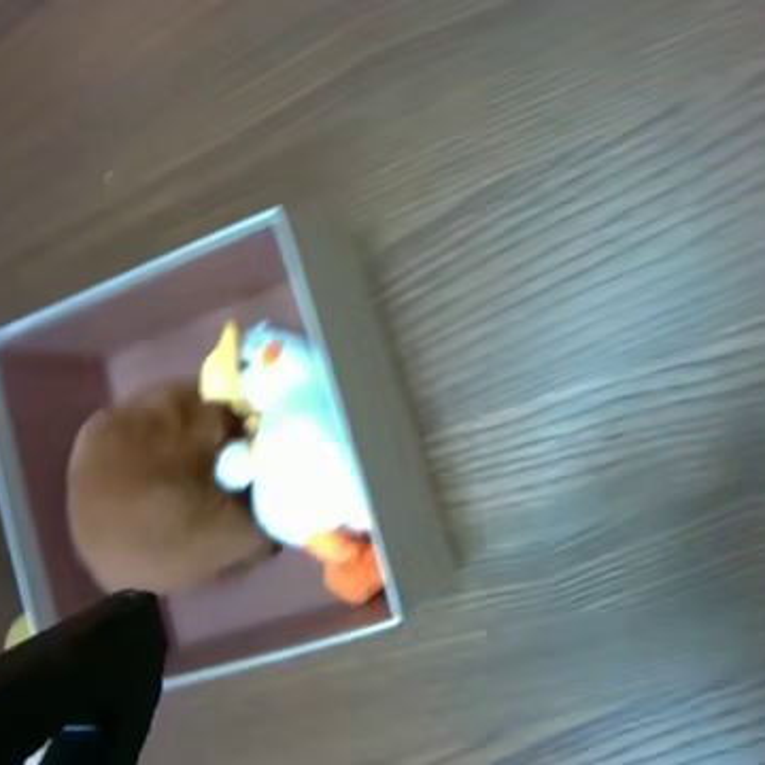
> Please estimate how far the brown plush at (162, 530) lies ahead of the gripper tips along its pointing axis.
(1) 8 inches
(2) 4 inches
(3) 17 inches
1
> so is the brown plush at (162, 530) left of the tool tip or what
(1) No
(2) Yes
2
